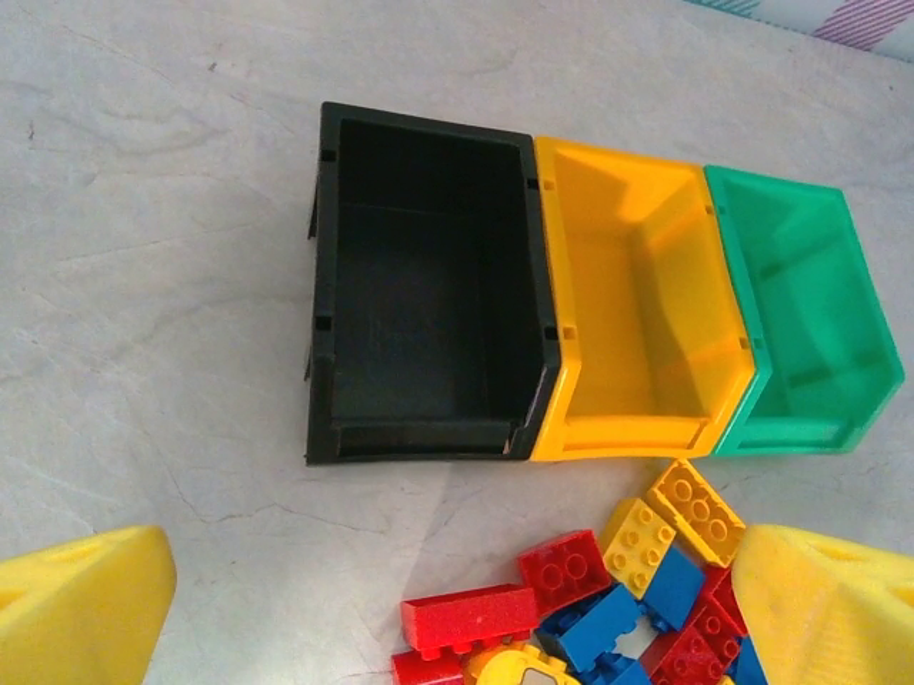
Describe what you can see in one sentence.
Three empty plastic bins, black, yellow and green, stand side by side on a pale, marbled surface, with a pile of red, blue and yellow toy bricks below them and two yellow gripper fingers at the lower corners.
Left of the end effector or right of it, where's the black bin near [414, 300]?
left
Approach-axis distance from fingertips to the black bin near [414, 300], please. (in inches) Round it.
10
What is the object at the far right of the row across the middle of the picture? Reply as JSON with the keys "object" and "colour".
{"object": "plastic bin", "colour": "green"}
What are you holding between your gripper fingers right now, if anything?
Nothing, the fingers are apart.
